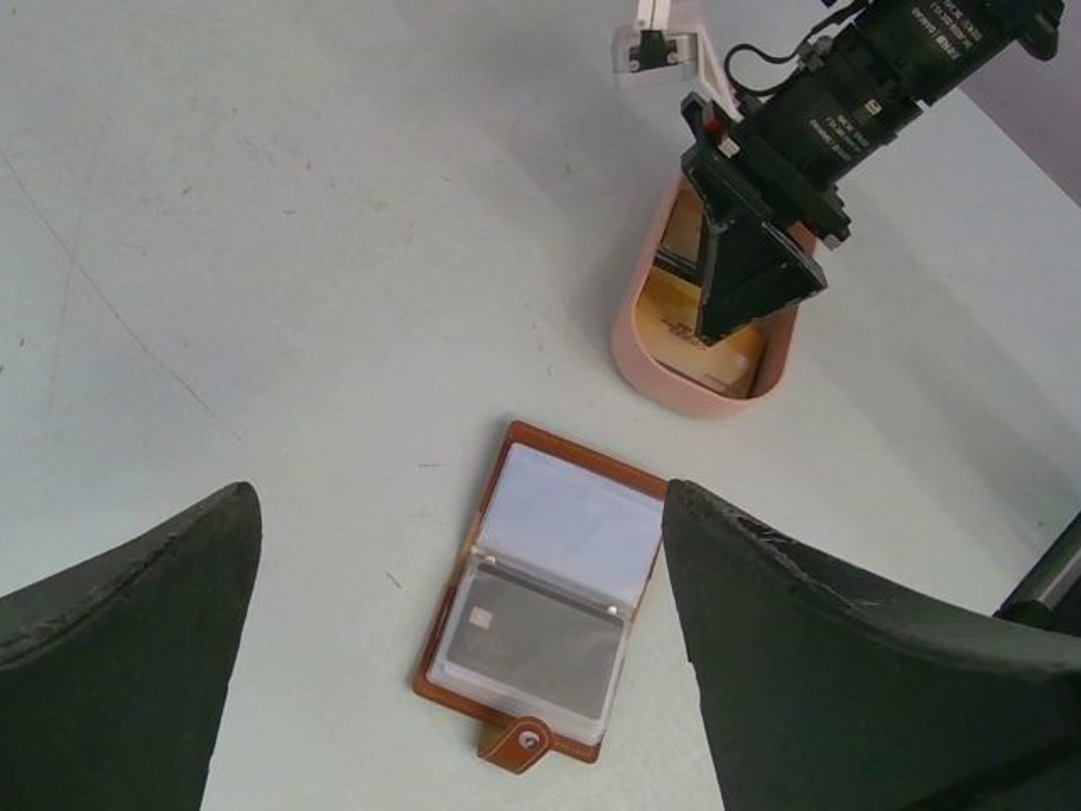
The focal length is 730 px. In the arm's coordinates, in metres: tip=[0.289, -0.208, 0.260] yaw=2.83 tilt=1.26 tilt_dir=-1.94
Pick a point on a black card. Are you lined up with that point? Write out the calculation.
Black card: pixel (536, 641)
Where the gripper would land if lowered straight down: (380, 617)
Gap right in the picture ≈ 0.081 m
Gap up in the picture ≈ -0.012 m
Picture right, in the arm's axes = (cos(yaw), sin(yaw)) = (cos(2.83), sin(2.83)) = (-0.952, 0.307)
Picture up, in the arm's axes = (-sin(yaw), cos(yaw)) = (-0.307, -0.952)
Move = gap right × picture right + gap up × picture up = 0.081 × (-0.952, 0.307) + (-0.012) × (-0.307, -0.952) = (-0.073, 0.036) m
Target = tip + move = (0.289, -0.208) + (-0.073, 0.036) = (0.216, -0.172) m
Length of the move = √((-0.073)² + 0.036²) = 0.081 m
Lined up (within 0.02 m)? 0.081 ≥ 0.02, so no
